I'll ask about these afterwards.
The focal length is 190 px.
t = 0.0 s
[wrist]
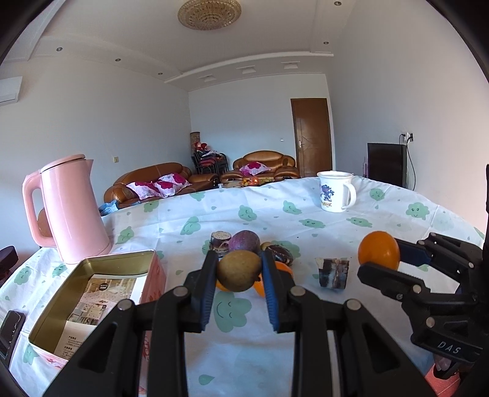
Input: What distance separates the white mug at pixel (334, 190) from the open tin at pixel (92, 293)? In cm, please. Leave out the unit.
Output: 54.7
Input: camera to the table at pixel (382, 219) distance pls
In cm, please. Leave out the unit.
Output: 34.6
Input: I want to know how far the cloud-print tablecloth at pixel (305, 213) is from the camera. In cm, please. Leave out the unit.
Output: 45.2
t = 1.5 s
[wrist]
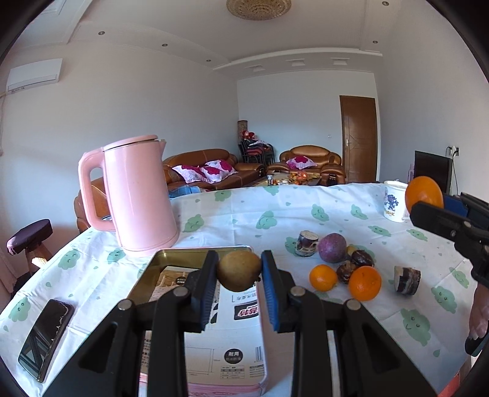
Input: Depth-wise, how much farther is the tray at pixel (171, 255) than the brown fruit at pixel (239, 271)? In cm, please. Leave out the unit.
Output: 17.5
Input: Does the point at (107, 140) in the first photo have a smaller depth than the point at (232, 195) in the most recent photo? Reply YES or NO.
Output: NO
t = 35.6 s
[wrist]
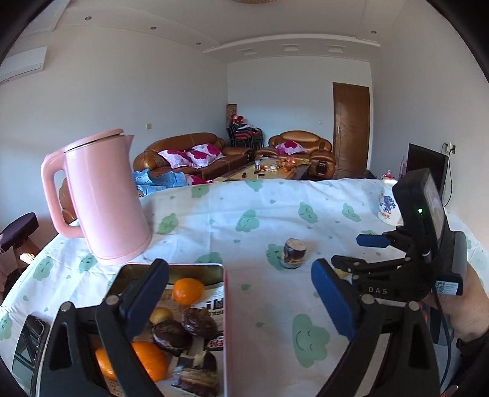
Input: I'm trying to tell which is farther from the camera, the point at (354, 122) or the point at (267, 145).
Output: point at (267, 145)
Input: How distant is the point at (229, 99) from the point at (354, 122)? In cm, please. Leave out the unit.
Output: 309.7
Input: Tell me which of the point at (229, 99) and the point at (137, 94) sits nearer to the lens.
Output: point at (137, 94)
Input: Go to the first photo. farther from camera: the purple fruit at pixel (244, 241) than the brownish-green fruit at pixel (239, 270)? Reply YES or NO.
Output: YES
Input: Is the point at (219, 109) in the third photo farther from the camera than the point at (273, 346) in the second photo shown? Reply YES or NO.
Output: YES
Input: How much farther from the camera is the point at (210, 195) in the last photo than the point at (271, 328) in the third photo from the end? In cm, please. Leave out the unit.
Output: 27.0
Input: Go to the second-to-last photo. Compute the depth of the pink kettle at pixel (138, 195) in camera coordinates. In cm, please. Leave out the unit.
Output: 30.8
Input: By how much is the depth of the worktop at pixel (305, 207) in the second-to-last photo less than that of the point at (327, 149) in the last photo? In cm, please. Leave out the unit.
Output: 287.1
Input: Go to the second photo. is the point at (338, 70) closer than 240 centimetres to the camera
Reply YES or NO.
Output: NO
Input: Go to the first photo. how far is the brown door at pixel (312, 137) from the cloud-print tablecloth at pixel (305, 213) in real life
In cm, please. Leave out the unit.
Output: 414.2
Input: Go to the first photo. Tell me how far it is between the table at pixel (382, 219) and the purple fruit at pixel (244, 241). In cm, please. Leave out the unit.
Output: 34.0
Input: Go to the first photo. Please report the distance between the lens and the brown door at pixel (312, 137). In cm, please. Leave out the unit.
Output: 391.0
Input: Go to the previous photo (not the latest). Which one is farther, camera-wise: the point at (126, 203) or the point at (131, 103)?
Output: point at (131, 103)
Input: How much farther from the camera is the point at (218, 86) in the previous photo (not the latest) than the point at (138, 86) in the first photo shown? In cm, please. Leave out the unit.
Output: 105.4
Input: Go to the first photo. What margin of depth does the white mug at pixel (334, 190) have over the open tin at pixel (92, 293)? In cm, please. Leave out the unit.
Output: 21.5
